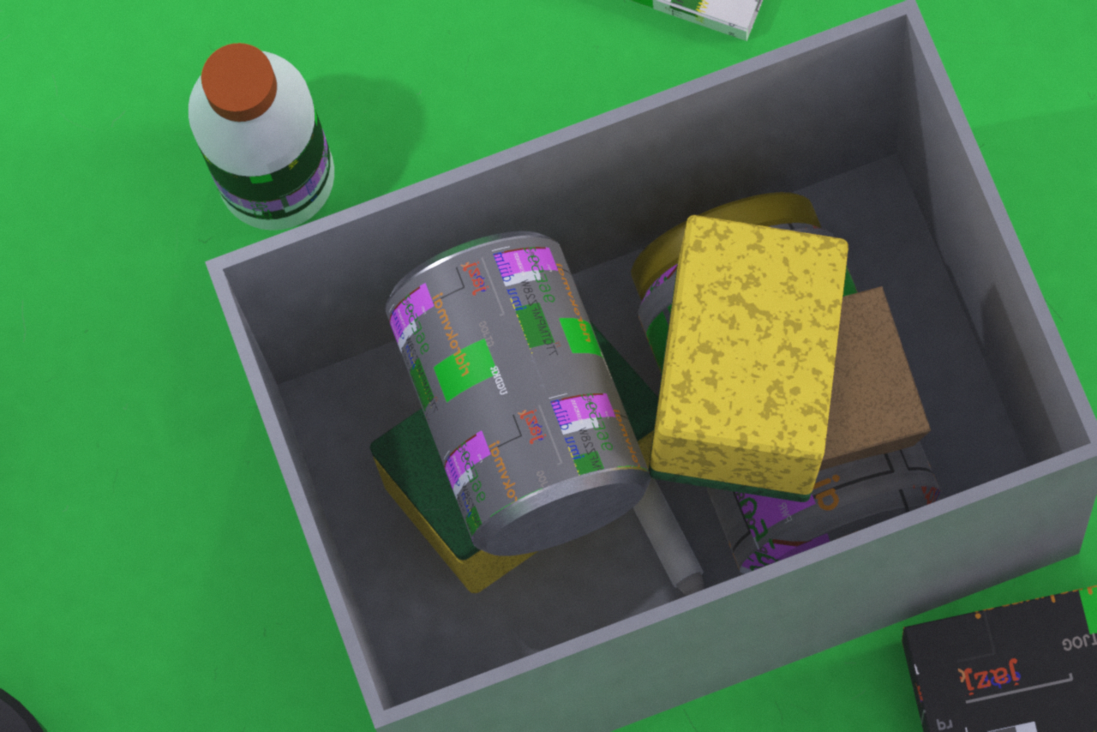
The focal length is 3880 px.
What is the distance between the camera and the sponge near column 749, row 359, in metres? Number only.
1.50
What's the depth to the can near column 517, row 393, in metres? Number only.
1.49
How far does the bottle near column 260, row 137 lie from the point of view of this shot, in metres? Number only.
1.62
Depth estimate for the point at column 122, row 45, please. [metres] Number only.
1.74
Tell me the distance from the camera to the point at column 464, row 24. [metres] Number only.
1.73
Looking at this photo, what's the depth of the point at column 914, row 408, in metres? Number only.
1.56
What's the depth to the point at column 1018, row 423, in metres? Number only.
1.64
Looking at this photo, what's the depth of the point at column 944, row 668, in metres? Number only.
1.61
